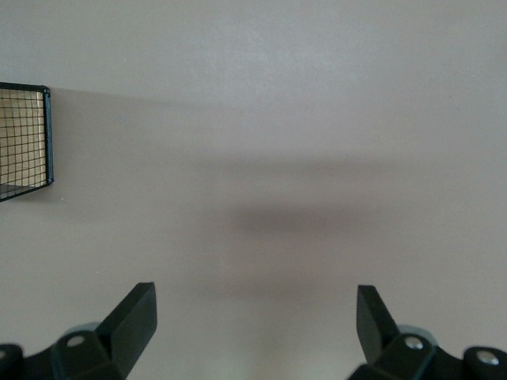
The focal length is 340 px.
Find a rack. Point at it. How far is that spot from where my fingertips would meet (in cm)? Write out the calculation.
Where the fingertips would meet: at (260, 293), depth ≈ 16.4 cm
Rack: at (24, 141), depth ≈ 52.7 cm
Forward = object depth - fingertip depth = 52.7 - 16.4 = 36.3 cm
Right of the fingertips ≈ -39.1 cm
Down from the fingertips ≈ -10.2 cm
Distance = √(forward² + right² + down²) = √(36.3² + (-39.1)² + (-10.2)²) = 54.3 cm
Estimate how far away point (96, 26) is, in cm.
51.8
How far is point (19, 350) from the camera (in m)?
0.12
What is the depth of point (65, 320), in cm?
60.6
